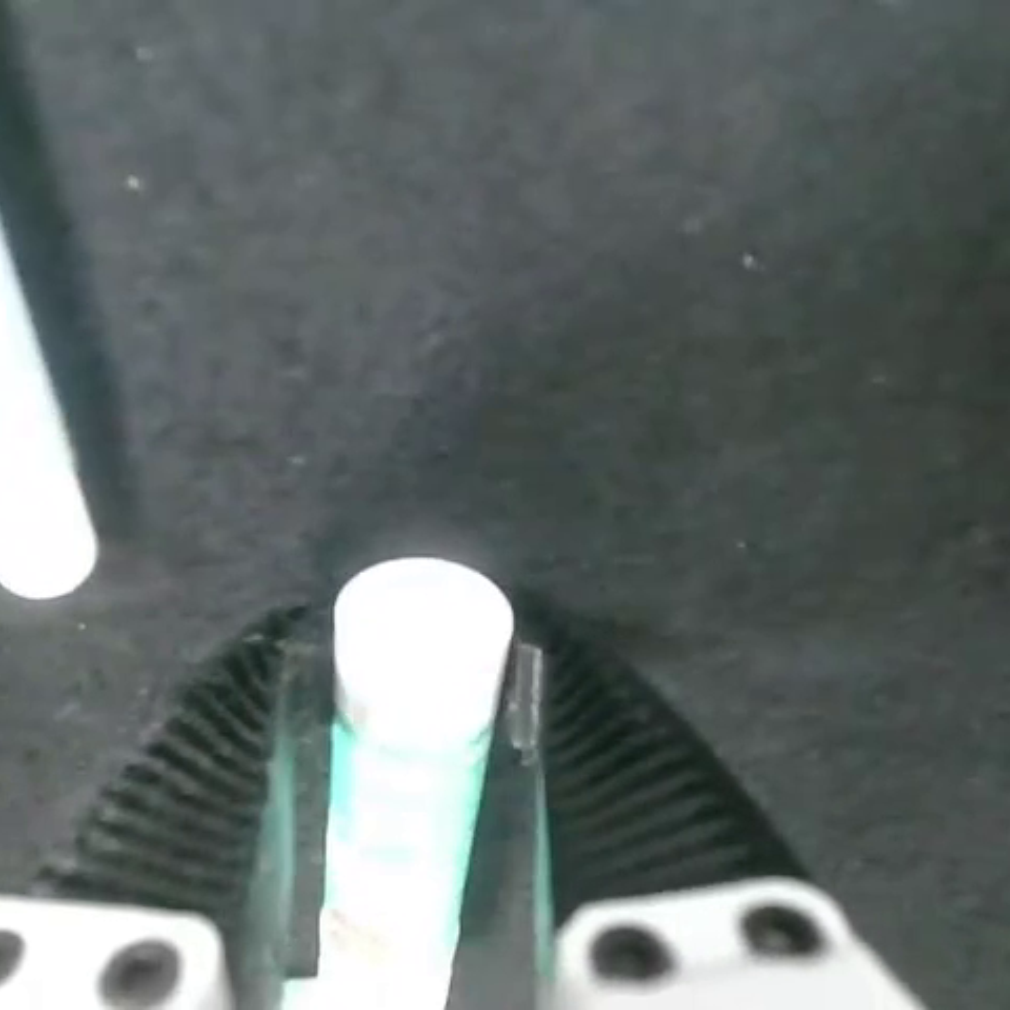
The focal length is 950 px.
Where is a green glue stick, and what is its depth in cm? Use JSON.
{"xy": [423, 625], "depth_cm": 11.5}
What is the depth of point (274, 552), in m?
0.11
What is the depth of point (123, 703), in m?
0.13
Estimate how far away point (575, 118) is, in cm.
8.6
